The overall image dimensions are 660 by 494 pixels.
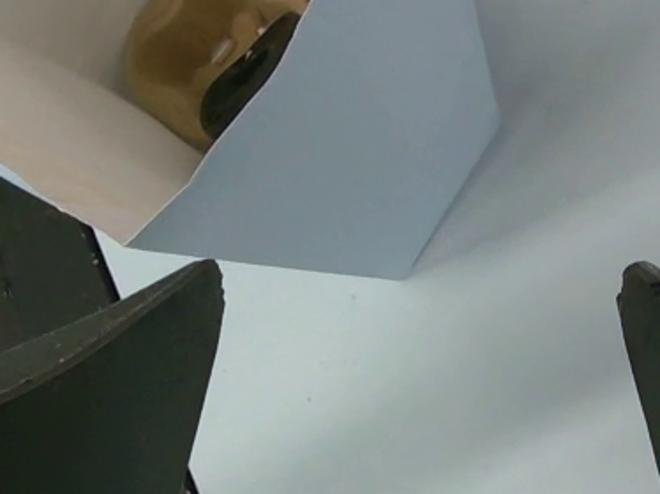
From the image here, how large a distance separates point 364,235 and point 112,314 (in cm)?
16.0

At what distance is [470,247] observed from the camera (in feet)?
1.267

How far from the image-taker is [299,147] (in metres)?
0.172

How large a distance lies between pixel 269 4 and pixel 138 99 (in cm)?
9.5

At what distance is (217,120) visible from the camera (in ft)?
1.059

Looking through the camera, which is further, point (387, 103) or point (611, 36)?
point (611, 36)

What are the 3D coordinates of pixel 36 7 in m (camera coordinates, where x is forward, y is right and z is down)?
(0.366, -0.149, -0.123)

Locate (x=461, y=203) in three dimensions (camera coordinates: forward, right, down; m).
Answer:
(0.389, 0.075, -0.025)

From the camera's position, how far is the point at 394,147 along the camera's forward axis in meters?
0.234

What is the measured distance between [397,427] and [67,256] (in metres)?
0.236

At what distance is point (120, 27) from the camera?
419 mm

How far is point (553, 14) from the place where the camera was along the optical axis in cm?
37.9

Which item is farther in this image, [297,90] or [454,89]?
[454,89]

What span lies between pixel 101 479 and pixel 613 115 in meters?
0.340

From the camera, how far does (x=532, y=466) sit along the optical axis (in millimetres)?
369

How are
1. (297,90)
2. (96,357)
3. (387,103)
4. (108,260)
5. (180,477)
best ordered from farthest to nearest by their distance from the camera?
(108,260), (387,103), (297,90), (180,477), (96,357)

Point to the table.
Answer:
(646, 126)

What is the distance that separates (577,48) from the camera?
0.374 meters
